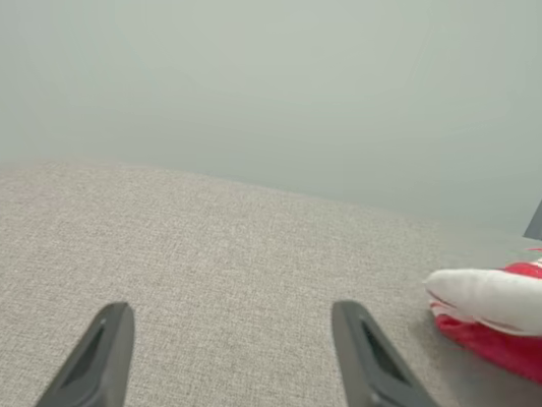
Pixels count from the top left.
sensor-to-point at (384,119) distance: 73 centimetres
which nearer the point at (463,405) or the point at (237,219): the point at (463,405)
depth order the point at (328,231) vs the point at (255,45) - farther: the point at (255,45)
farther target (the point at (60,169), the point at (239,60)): the point at (239,60)
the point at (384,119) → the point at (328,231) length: 37 centimetres
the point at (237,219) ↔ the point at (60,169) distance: 18 centimetres
